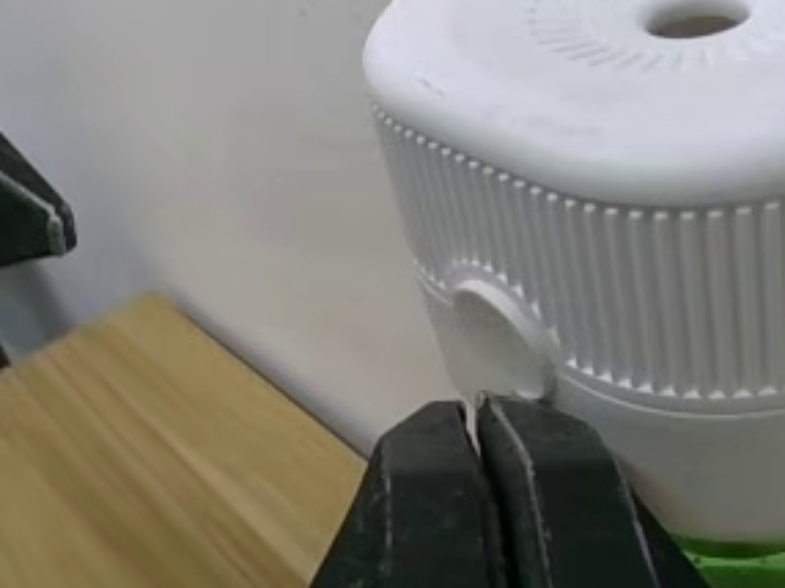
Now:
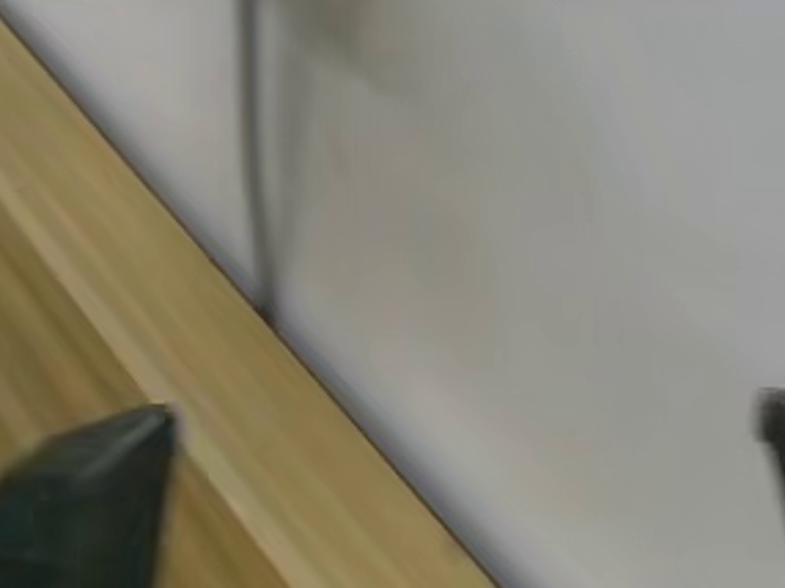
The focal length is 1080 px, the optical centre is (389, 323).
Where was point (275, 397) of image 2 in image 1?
out of view
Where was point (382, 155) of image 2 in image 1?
out of view
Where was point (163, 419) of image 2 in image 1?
on the gripper
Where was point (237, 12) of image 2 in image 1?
out of view
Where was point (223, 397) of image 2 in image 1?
out of view
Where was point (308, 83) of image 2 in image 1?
out of view
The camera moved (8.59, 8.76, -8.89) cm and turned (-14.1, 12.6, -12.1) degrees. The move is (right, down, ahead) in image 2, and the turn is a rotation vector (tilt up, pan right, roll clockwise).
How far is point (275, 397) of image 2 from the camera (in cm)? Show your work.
Match in image 1: out of view, so can't triangulate
Estimated depth ≈ 38.2 cm
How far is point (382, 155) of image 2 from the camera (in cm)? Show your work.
Match in image 1: out of view, so can't triangulate
Estimated depth ≈ 30.0 cm
